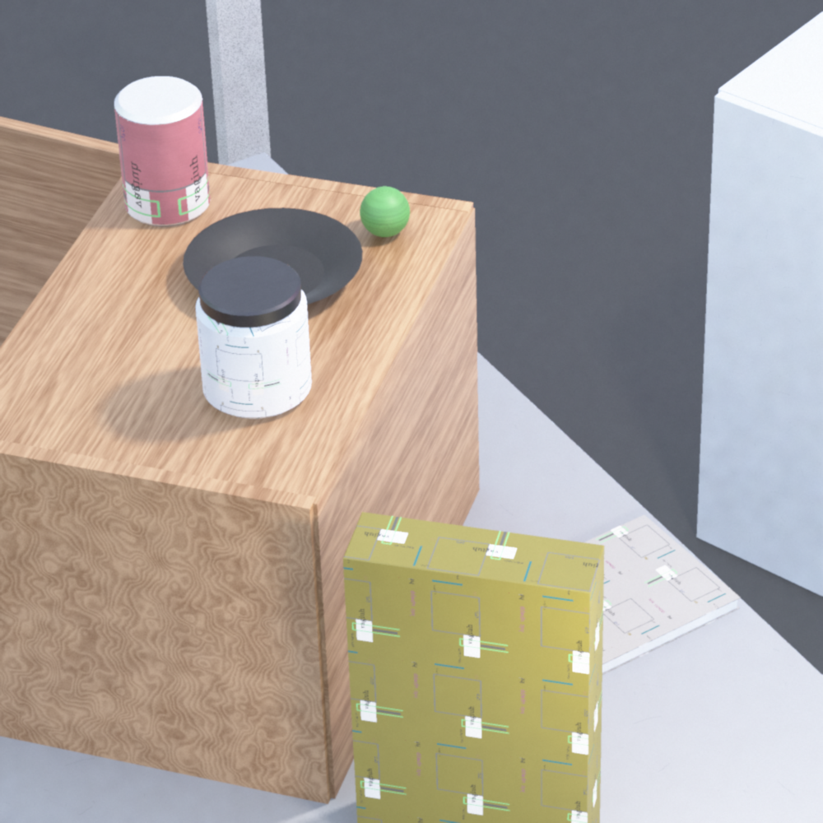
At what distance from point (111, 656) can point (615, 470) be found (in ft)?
5.70

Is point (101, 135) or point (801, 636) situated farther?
point (101, 135)

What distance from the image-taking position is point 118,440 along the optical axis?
7.498 feet

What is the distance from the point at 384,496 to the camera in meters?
2.40

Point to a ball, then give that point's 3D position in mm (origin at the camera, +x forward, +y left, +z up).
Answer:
(384, 211), at (2469, 22, 168)

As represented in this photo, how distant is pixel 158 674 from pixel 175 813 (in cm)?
12.0

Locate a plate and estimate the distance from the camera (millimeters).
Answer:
(282, 239), 2488 millimeters

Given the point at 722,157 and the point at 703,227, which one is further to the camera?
the point at 703,227

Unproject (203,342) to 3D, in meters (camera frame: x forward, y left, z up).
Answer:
(2.276, 0.161, 0.053)

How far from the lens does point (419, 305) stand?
7.932 feet

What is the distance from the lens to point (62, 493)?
2.28 m

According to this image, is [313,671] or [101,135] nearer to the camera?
[313,671]

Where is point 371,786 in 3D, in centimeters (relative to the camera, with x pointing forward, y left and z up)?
(232.5, 3.2, -29.7)

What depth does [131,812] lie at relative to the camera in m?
2.40

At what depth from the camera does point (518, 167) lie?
464.0cm

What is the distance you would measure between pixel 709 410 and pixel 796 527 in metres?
0.19

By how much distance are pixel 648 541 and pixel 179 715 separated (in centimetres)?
48.7

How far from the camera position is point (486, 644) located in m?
2.20

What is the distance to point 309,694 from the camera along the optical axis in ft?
7.65
